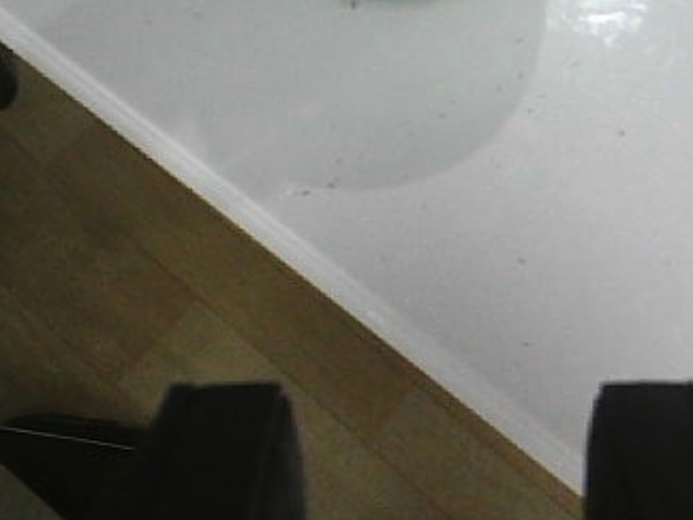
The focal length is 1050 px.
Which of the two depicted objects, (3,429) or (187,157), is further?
(3,429)

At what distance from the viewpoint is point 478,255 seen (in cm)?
36.8

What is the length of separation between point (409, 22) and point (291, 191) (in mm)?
81

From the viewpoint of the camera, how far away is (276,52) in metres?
0.40

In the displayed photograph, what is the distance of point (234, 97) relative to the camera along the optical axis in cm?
39.6

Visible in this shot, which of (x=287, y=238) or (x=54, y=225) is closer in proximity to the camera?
(x=287, y=238)

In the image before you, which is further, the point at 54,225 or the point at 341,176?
the point at 54,225

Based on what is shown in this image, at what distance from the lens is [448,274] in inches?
14.46

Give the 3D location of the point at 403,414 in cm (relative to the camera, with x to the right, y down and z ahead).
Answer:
(6.1, 16.3, 113.6)

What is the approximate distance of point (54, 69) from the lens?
0.41 m

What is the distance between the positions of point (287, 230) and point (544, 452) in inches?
4.60

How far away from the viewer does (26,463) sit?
1044 millimetres

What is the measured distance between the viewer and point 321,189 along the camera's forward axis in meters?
0.38

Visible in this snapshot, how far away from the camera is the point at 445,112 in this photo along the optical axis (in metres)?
0.39

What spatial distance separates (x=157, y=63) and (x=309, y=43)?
0.06 m

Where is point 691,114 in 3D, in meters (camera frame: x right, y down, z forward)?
(0.127, -0.053, 0.377)

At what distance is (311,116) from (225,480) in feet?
1.00

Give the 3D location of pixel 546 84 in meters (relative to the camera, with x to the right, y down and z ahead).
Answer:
(0.075, -0.065, 0.386)

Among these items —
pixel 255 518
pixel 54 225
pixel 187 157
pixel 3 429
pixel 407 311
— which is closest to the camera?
pixel 255 518

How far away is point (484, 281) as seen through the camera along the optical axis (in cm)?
36.5

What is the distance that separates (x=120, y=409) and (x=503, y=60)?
865mm

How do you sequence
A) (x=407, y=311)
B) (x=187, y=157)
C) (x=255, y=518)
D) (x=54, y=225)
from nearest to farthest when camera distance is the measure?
(x=255, y=518), (x=407, y=311), (x=187, y=157), (x=54, y=225)

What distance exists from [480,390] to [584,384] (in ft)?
0.12
